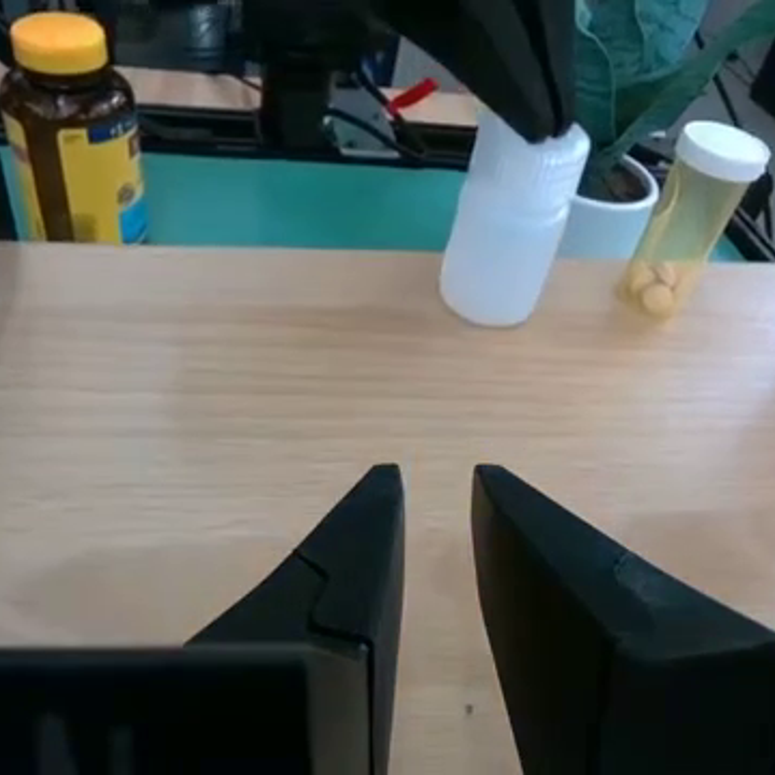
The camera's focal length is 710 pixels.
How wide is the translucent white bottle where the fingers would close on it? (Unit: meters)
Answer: 0.03 m
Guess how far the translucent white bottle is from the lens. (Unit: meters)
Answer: 0.21 m
